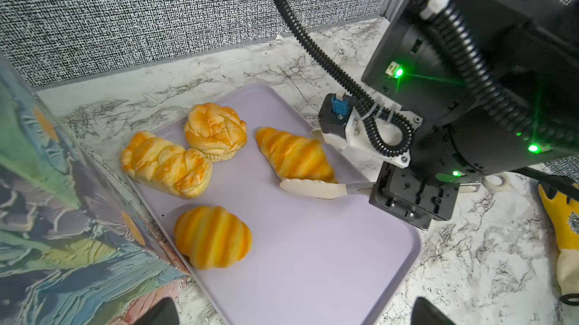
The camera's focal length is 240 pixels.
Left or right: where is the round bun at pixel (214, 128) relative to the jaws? I'd say left.
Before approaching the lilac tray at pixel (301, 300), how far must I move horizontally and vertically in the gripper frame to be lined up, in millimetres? It's 14 mm to the right and 169 mm down in the gripper's frame.
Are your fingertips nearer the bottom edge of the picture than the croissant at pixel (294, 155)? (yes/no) Yes.
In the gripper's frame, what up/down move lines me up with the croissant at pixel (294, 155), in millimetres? The up/down offset of the croissant at pixel (294, 155) from the tool axis, in the tool frame, is 43 mm down.
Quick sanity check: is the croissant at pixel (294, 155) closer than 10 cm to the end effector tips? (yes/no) no
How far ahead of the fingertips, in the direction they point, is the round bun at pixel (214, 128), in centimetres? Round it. Estimated 27 cm.
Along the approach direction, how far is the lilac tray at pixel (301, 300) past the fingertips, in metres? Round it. About 0.13 m, forward only.
